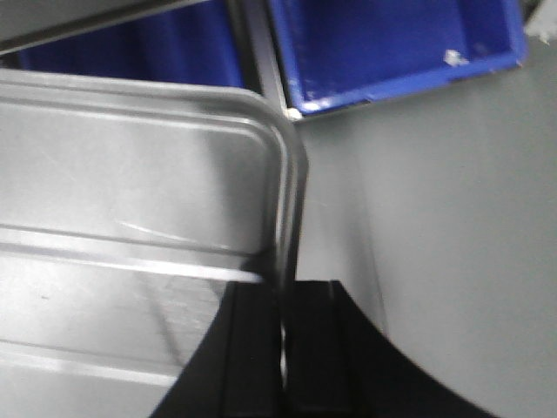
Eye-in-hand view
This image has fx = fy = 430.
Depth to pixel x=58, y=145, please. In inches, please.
4.9 in

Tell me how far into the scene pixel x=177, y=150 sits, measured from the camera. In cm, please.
12.2 cm

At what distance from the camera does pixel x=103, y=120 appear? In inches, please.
4.8 in

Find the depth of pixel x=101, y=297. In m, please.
0.135 m

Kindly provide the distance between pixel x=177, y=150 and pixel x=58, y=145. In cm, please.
3.5 cm

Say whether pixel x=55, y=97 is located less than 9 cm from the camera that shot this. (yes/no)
no

